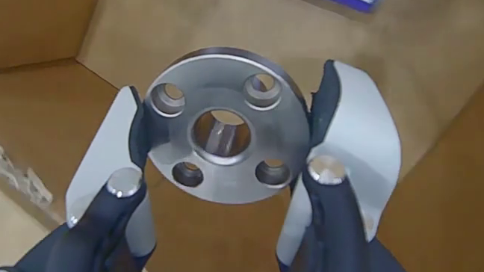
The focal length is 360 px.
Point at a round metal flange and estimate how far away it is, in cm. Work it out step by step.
Pixel: (258, 109)
Opposite edges: (153, 131), (307, 119)
Span in pixels = √((307 - 153)² + (131 - 119)²) = 154 px
Physical span ≈ 4.9 cm
Depth = focal length · physical span / span in pixels = 360 · 4.9 / 154 = 11.5 cm
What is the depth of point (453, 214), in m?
0.178
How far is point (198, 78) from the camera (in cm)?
10.8
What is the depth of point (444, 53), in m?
0.235
